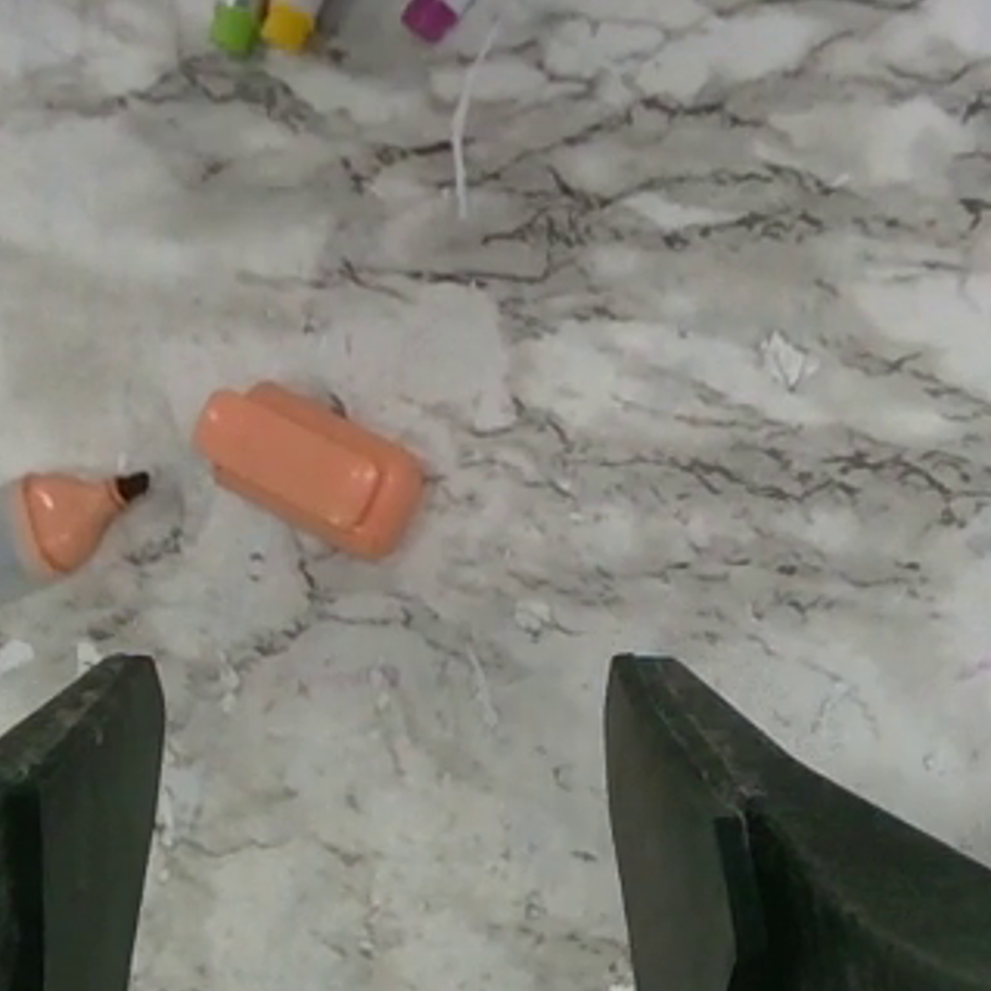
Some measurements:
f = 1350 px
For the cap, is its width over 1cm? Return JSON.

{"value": true}

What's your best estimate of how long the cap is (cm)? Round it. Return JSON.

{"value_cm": 5}

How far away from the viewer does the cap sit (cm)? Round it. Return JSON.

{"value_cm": 26}

